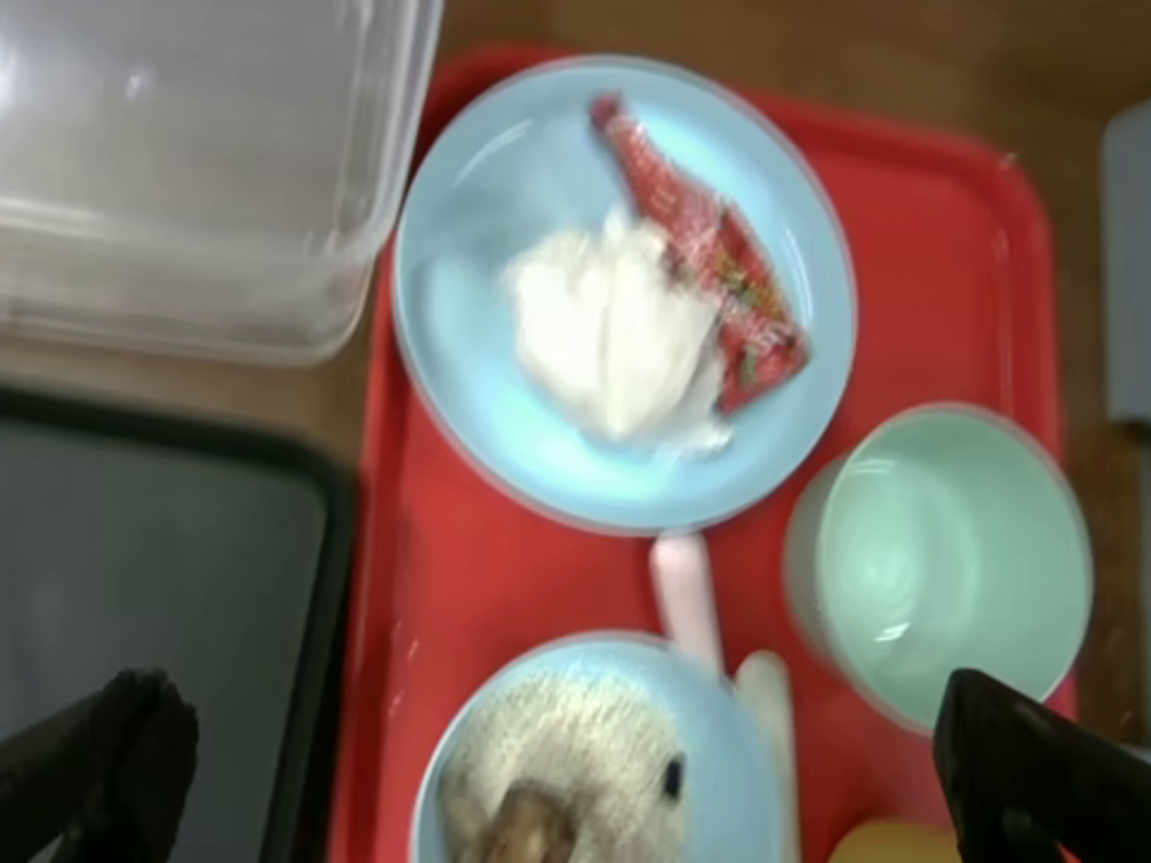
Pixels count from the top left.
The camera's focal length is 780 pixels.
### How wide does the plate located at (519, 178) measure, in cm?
Maybe 18.3 centimetres.

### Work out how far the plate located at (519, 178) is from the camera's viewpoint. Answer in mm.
It's roughly 303 millimetres from the lens.

